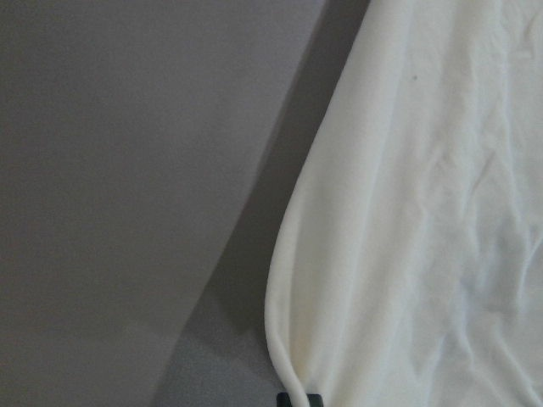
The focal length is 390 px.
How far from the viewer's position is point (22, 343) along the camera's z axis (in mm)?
142

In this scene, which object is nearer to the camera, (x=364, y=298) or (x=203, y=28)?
(x=203, y=28)

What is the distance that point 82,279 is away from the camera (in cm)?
14.6

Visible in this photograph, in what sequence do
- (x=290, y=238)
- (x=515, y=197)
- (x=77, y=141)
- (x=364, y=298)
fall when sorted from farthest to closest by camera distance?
(x=515, y=197), (x=364, y=298), (x=290, y=238), (x=77, y=141)

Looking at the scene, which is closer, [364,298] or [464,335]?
[364,298]

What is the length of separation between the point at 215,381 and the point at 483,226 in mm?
161

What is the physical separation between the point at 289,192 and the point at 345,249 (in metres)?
0.03

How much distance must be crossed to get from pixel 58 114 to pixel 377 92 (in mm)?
127

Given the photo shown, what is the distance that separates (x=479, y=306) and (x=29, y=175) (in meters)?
0.23

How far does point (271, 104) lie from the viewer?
162mm

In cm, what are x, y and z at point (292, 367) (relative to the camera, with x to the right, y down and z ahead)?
(0.8, 6.2, 15.2)

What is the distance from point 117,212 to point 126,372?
6.5cm

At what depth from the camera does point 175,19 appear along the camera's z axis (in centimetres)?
14.4

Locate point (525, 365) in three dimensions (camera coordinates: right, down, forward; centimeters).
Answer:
(16.5, 10.4, 25.5)

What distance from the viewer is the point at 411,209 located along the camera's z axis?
19.5cm

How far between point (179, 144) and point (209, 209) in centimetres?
2.8

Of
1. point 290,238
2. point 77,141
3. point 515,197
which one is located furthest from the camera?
point 515,197

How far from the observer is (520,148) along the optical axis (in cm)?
21.8

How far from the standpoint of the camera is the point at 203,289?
6.47 inches

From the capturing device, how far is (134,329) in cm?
15.7

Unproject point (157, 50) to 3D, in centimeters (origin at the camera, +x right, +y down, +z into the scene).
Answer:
(-4.2, -5.6, 14.3)

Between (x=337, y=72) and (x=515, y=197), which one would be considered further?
(x=515, y=197)

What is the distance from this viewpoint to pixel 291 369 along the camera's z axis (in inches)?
5.92
